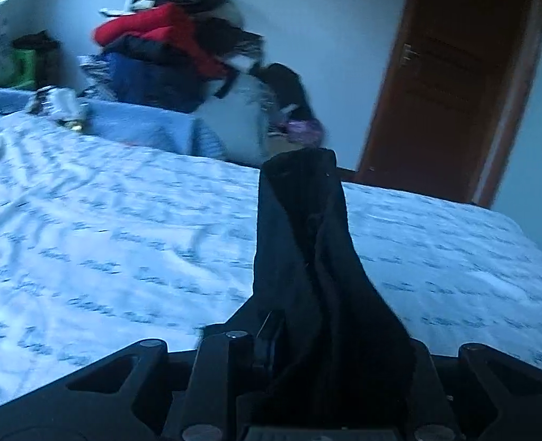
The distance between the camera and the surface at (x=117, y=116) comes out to 1.1 m.
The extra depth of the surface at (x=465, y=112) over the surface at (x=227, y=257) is 1.8 m.
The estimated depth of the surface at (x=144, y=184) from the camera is 0.6 m.
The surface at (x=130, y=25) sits 1.9 m from the camera.
